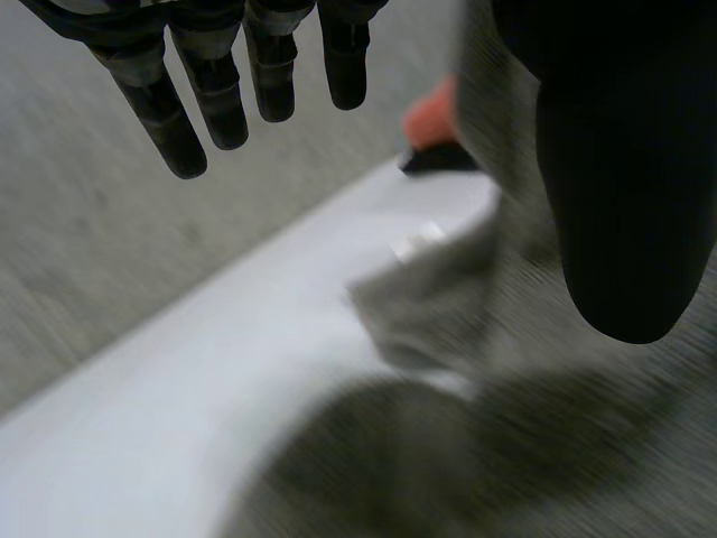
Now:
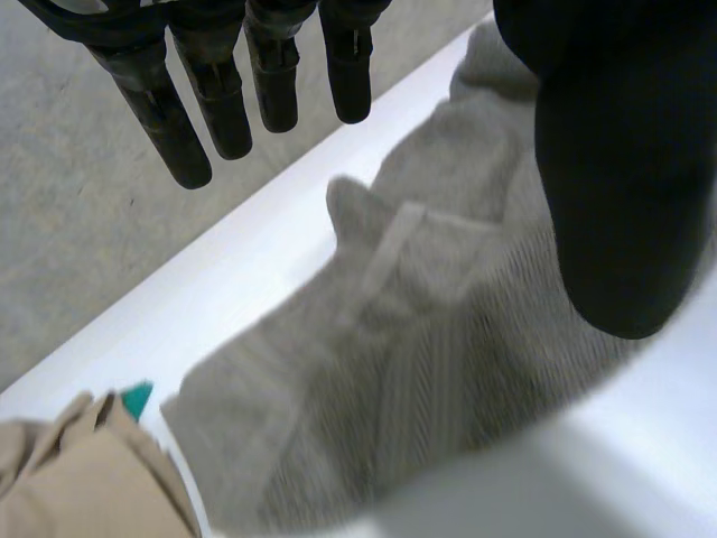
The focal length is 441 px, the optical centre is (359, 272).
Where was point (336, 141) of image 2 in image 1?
[155, 330]
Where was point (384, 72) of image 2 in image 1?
[226, 247]
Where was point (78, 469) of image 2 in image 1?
out of view
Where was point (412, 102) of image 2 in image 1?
[249, 286]
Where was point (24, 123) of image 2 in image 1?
out of view
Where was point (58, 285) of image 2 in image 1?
out of view
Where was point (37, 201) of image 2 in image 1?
out of view
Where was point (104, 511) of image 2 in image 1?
out of view
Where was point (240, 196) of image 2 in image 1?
[5, 408]
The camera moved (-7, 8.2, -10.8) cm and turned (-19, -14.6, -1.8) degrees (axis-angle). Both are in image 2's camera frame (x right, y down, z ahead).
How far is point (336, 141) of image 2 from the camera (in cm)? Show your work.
In image 1: (155, 330)
Lens distortion: small
With the camera's turn undone = (155, 330) rotated by (19, 14.6, 1.8) degrees = (279, 178)
Shift in x = 279 - 336 = -57 px
Pixels from centre = 279 - 359 = -80 px
Depth = (focal length * move right - pixels from centre * move ahead) / shift = (441 * (-7) - (-80) * (-10.8)) / (-57) = (-3087 - 864) / (-57) = -3951 / (-57) = 69.3 cm
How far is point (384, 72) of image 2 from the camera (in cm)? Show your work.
In image 1: (226, 247)
Lens distortion: small
With the camera's turn undone = (226, 247) rotated by (19, 14.6, 1.8) degrees = (341, 93)
Shift in x = 341 - 384 = -43 px
Pixels from centre = 341 - 359 = -18 px
Depth = (focal length * move right - pixels from centre * move ahead) / shift = (441 * (-7) - (-18) * (-10.8)) / (-43) = (-3087 - 194.4) / (-43) = -3281.4 / (-43) = 76.3 cm
